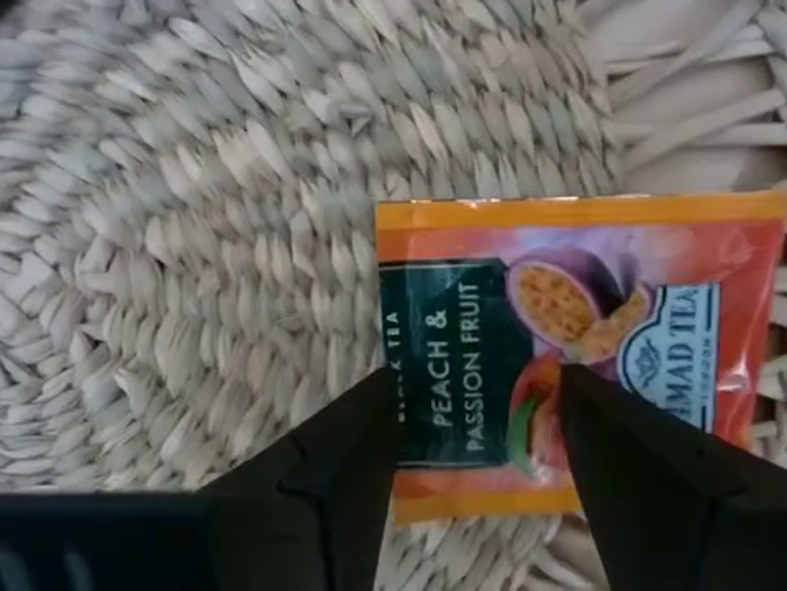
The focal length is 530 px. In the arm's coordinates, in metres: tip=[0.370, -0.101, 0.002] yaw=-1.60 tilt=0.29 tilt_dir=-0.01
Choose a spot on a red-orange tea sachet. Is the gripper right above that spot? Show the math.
Red-orange tea sachet: at (612, 312)
Spot straight below the gripper: (483, 393)
Error right in the image ≈ 0.021 m
Error up in the image ≈ 0.018 m
Image right, in the arm's axes = (cos(yaw), sin(yaw)) = (cos(-1.60), sin(-1.60)) = (-0.029, -1.000)
Image up, in the arm's axes = (-sin(yaw), cos(yaw)) = (1.000, -0.029)
Move = error right × image right + error up × image up = 0.021 × (-0.029, -1.000) + 0.018 × (1.000, -0.029) = (0.017, -0.022) m
Target = tip + move = (0.370, -0.101) + (0.017, -0.022) = (0.387, -0.123) m
Distance to move = √(0.017² + (-0.022)²) = 0.028 m
Lined up (within 0.02 m)? 0.028 ≥ 0.02, so no
